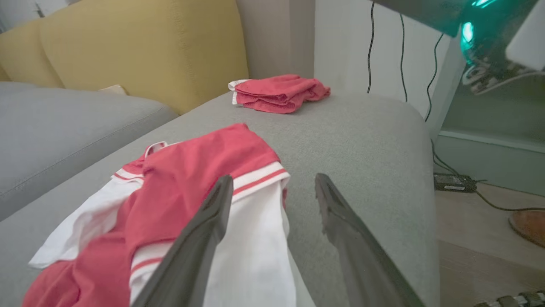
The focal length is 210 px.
Straight-line distance, the surface at (x=494, y=282) to the surface at (x=486, y=151): 0.41 m.
The surface at (x=318, y=85) is farther from the camera than the surface at (x=380, y=169) by 0.15 m.
The surface at (x=247, y=211) sits 0.14 m from the camera.
In camera coordinates, the surface at (x=379, y=30) has a depth of 0.78 m.
In the real scene, the surface at (x=318, y=85) and the surface at (x=380, y=169) are separated by 0.23 m, point to point.
The camera sees the surface at (x=486, y=151) at a depth of 0.63 m.
In this image, the depth of the surface at (x=494, y=282) is roughly 0.42 m.
The distance from the camera to the surface at (x=156, y=97) is 0.74 m.
